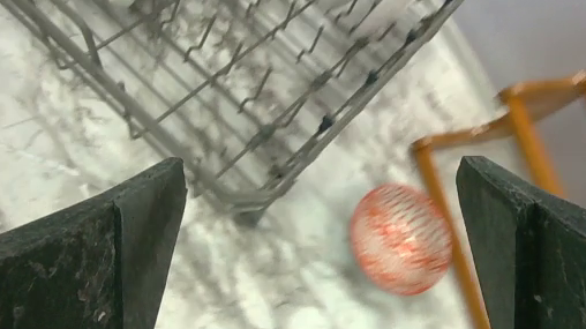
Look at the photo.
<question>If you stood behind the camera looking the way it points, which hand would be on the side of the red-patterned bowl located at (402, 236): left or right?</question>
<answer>right</answer>
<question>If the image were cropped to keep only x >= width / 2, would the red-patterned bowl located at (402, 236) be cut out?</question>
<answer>no</answer>
